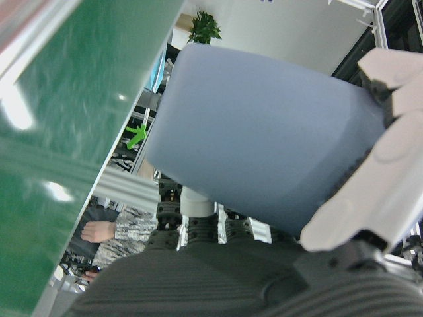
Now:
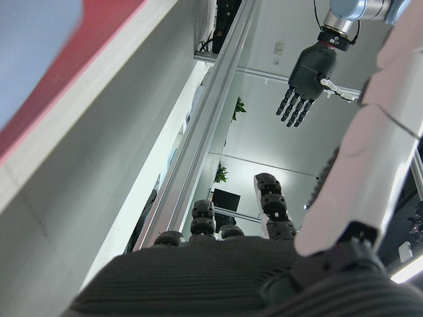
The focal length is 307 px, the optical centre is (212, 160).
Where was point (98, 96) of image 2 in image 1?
out of view
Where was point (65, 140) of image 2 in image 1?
out of view
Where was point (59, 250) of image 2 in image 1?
out of view
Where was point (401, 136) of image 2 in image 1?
out of view
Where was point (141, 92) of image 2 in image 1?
out of view
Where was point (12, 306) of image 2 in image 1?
out of view
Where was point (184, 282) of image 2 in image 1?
on the gripper
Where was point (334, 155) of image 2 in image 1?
on the gripper
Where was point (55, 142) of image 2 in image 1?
out of view
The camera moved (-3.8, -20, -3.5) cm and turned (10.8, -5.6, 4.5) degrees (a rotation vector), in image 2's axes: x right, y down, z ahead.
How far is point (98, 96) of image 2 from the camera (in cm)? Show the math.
Same point in image 1: out of view, so can't triangulate
Depth ≈ 49.0 cm
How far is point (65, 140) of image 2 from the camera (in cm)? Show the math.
Same point in image 1: out of view, so can't triangulate
Depth ≈ 43.0 cm
